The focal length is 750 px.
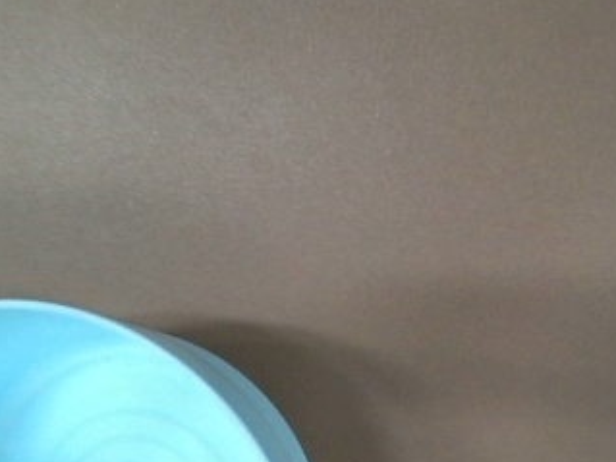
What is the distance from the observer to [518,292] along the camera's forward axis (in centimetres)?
17.9

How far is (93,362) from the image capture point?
0.182 metres

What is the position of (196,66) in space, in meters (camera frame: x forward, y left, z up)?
(0.194, 0.028, 0.040)

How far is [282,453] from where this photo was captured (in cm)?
15.6

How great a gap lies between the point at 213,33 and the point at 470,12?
0.063 m

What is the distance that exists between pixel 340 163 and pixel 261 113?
23 mm

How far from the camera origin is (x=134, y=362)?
18.1 centimetres

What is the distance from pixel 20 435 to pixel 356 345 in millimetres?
85

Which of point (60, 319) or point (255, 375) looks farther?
point (255, 375)

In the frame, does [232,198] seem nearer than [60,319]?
No

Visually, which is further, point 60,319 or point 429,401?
point 429,401

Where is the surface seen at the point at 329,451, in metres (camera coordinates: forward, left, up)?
(0.187, -0.005, -0.056)

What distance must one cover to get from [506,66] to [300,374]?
9.1 centimetres

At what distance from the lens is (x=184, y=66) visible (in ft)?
0.638

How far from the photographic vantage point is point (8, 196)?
0.203m

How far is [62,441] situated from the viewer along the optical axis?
0.606 feet

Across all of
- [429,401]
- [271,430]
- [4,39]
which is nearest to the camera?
[271,430]

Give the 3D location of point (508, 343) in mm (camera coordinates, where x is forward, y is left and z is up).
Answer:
(179, -49, -28)

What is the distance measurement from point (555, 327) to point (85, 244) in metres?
0.121

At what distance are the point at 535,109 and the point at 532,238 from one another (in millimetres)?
31

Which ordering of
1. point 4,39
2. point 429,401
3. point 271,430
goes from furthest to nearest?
point 4,39
point 429,401
point 271,430

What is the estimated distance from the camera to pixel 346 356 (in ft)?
0.612

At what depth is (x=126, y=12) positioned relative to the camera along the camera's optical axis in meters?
0.197
